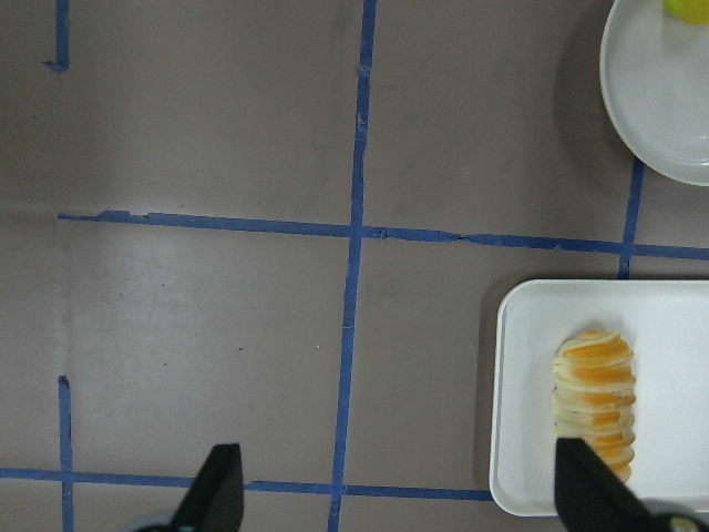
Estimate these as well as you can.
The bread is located 0.323 metres from the end effector's fingertips.
